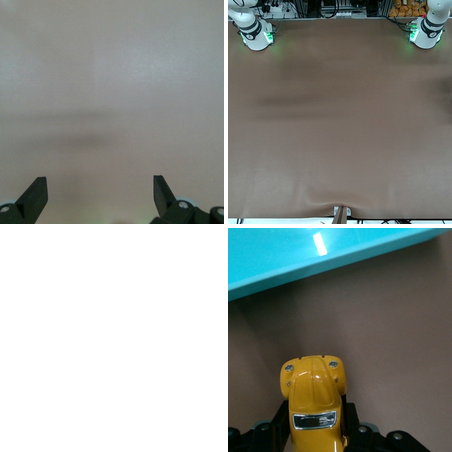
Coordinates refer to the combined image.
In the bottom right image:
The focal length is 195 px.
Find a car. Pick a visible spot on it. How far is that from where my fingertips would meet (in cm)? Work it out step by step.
Where the fingertips would meet: pixel (318, 419), depth ≈ 16.4 cm
Car: pixel (313, 411), depth ≈ 13.1 cm
Ahead = object depth - fingertip depth = 13.1 - 16.4 = -3.3 cm
Right of the fingertips ≈ -0.1 cm
Down from the fingertips ≈ -1.8 cm
Distance = √(ahead² + right² + down²) = √((-3.3)² + (-0.1)² + (-1.8)²) = 3.8 cm
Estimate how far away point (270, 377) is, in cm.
24.5
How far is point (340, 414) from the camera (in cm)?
13.6
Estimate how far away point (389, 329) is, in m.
0.24
